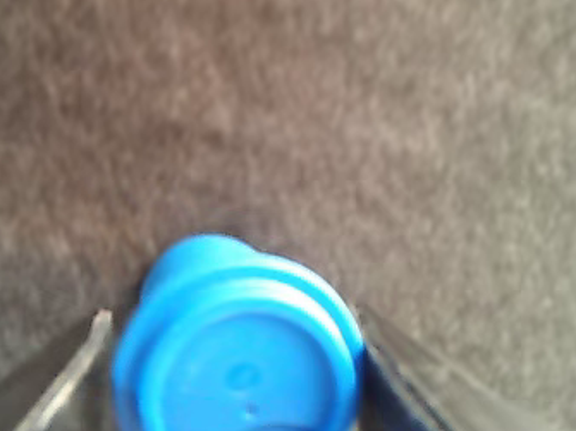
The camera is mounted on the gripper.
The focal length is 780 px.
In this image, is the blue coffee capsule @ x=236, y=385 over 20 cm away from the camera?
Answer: no
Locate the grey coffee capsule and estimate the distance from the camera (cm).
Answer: I can't spot any grey coffee capsule.
